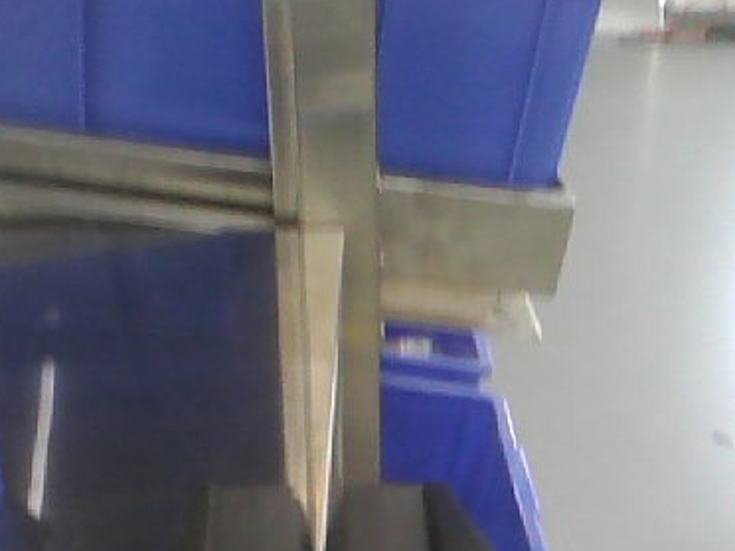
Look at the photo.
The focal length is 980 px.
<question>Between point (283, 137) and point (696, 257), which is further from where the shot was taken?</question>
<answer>Point (696, 257).</answer>
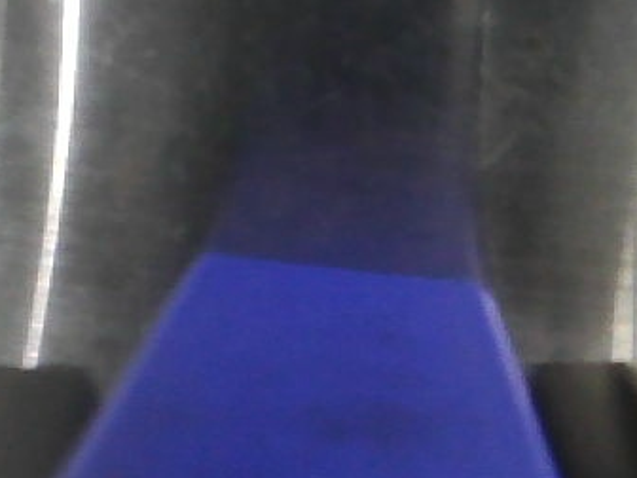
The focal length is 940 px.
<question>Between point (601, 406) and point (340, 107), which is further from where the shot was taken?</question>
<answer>Point (340, 107).</answer>
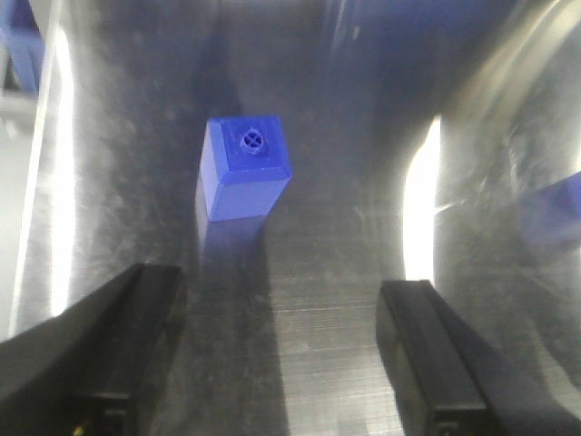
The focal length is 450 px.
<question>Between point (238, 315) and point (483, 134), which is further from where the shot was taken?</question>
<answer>Point (483, 134).</answer>
